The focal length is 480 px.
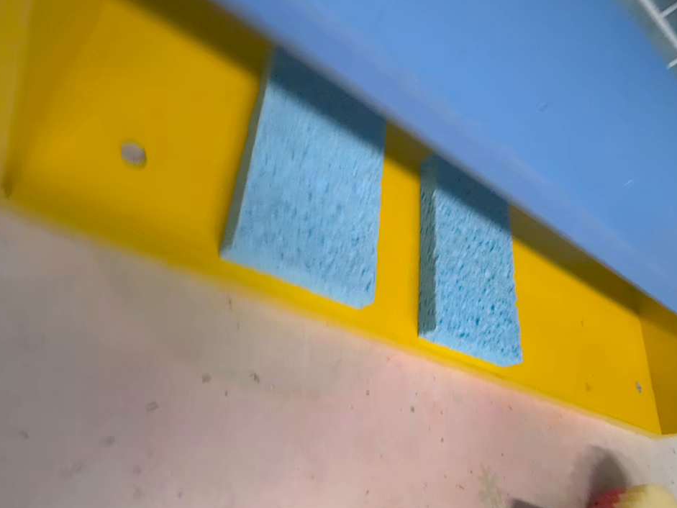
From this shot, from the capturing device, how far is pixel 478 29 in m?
0.163

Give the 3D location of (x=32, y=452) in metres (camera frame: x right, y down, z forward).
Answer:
(-0.100, 0.063, 0.183)

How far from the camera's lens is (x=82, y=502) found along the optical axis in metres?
0.185

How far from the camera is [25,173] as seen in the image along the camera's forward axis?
203 mm

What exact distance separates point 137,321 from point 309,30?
0.466 feet

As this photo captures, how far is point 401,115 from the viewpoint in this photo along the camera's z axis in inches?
5.35

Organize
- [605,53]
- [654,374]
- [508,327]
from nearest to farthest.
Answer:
1. [605,53]
2. [508,327]
3. [654,374]

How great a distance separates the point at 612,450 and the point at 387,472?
0.238m

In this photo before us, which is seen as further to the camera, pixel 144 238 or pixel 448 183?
pixel 448 183

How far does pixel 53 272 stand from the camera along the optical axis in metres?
0.207

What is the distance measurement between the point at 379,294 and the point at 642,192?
14.5 centimetres

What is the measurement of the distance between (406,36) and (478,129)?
32mm

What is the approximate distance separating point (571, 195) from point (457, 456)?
17.6 cm

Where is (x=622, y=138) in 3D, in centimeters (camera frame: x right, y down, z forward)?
(13.6, -5.1, 21.1)

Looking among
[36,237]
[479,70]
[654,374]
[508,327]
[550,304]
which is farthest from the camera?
[654,374]

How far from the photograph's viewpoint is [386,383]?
0.269m

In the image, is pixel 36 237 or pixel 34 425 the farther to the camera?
pixel 36 237

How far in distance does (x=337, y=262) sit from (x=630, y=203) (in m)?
0.140

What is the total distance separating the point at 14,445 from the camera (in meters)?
0.182

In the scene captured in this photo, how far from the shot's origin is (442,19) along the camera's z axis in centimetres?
15.1

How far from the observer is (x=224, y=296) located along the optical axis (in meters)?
0.238

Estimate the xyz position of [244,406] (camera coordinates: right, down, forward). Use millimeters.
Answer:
(-39, 64, 225)

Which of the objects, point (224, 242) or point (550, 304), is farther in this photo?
point (550, 304)
